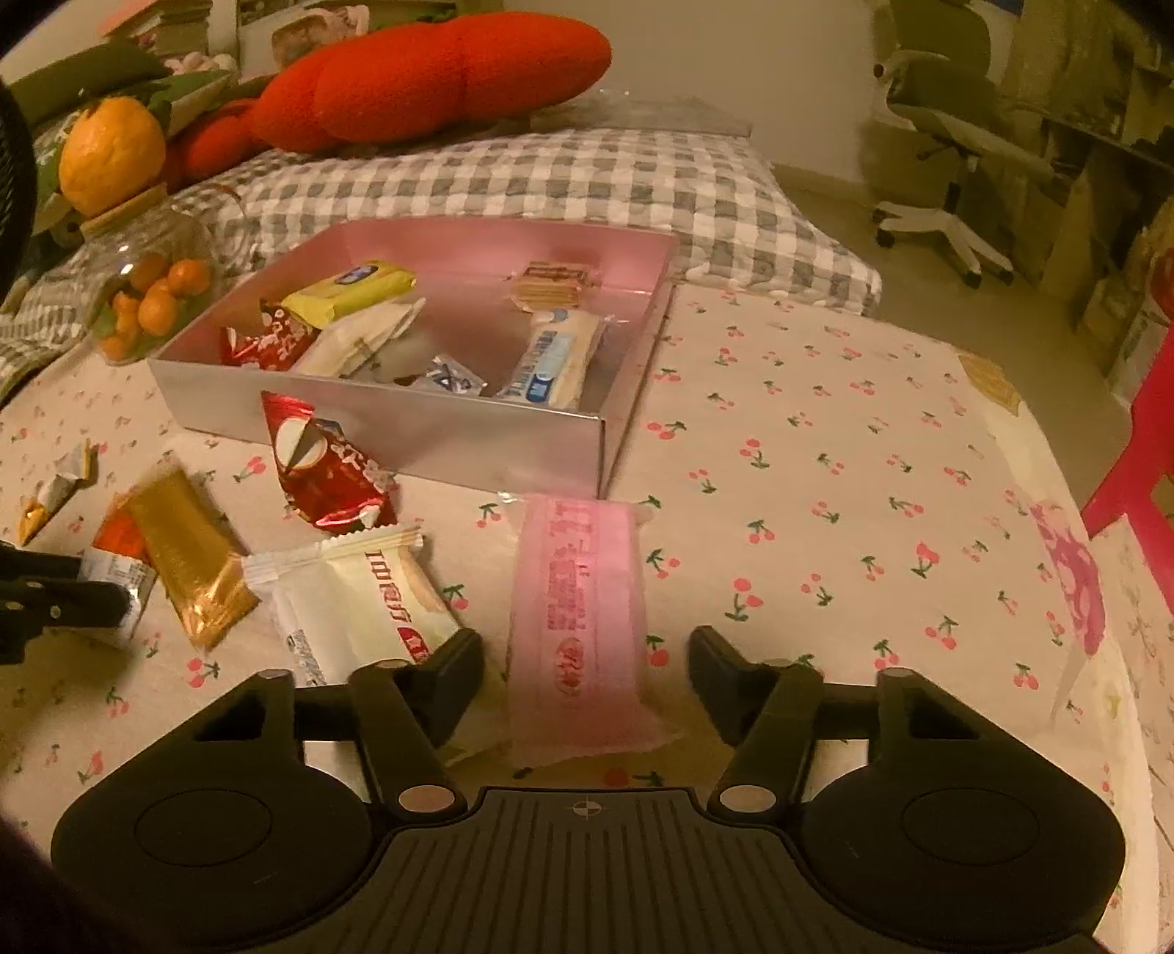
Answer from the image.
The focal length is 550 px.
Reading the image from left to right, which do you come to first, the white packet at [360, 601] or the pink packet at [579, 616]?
The white packet.

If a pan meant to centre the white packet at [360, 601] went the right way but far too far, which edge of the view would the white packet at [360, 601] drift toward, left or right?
Right.

